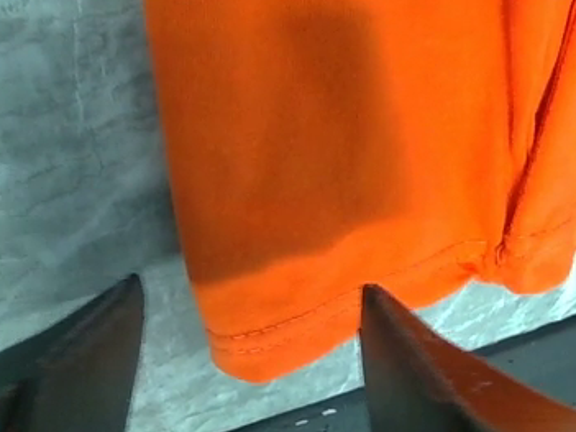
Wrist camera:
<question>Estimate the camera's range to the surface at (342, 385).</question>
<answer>227 mm.</answer>
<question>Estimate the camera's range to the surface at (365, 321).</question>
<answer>143 mm.</answer>
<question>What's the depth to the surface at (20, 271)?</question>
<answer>141 mm.</answer>
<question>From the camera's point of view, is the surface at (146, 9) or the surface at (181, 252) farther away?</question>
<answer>The surface at (181, 252).</answer>
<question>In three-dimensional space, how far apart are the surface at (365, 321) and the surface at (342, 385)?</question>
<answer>92 mm.</answer>
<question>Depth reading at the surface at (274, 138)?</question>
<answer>141 mm.</answer>
